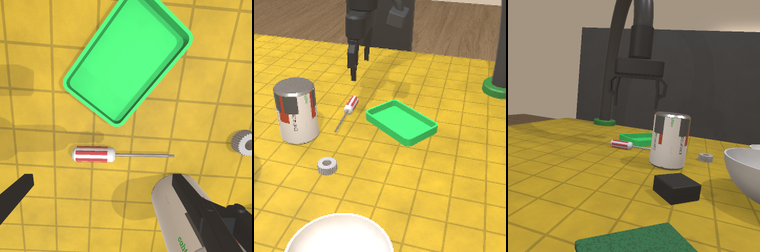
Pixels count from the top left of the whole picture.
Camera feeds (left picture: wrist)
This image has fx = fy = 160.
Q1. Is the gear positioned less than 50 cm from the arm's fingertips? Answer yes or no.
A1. Yes.

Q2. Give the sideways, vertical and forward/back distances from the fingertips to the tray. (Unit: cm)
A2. 2.4 cm right, 10.1 cm up and 10.0 cm forward.

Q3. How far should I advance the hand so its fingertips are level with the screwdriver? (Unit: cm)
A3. 8.7 cm.

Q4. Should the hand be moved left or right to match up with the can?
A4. Right.

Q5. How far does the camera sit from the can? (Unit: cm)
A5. 16.9 cm.

